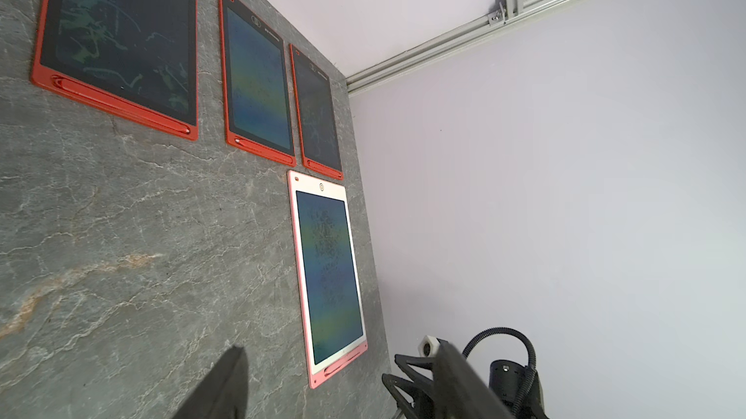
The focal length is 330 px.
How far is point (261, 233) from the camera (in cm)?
42.1
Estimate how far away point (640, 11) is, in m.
0.63
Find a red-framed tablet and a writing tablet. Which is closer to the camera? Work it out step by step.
Red-framed tablet: at (118, 25), depth ≈ 31.0 cm
Writing tablet: at (311, 80), depth ≈ 64.3 cm
Comparison: 31.0 < 64.3
Closer: red-framed tablet
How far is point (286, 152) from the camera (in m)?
0.51
